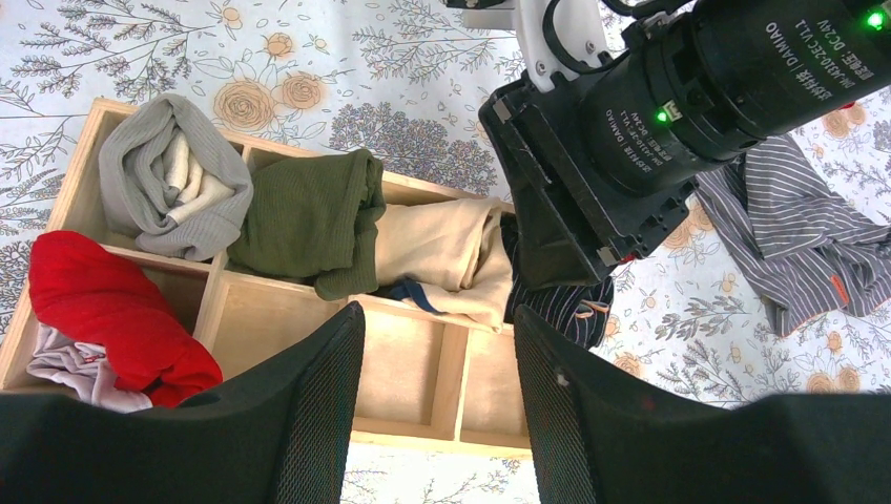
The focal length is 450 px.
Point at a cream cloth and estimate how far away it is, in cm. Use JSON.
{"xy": [437, 246], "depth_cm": 26.6}
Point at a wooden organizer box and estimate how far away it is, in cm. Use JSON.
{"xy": [440, 398], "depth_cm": 30.2}
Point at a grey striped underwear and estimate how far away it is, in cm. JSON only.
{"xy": [808, 249], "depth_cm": 42.4}
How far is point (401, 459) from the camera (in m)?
0.30
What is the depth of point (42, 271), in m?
0.21
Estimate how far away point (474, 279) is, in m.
0.27
